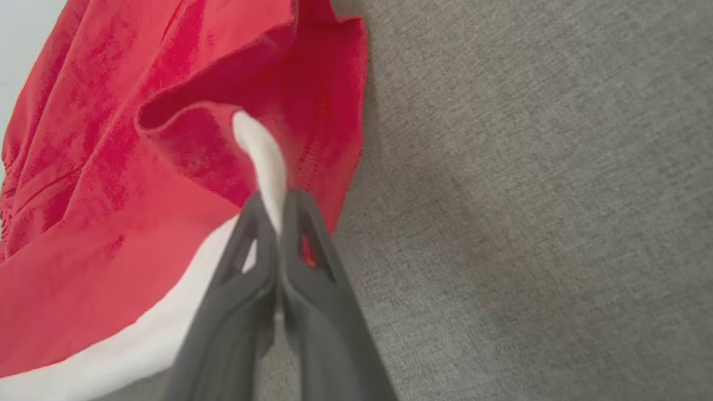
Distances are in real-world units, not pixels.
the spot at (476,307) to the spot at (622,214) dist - 40 millimetres
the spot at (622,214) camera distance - 118 millimetres
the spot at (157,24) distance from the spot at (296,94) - 133 millimetres
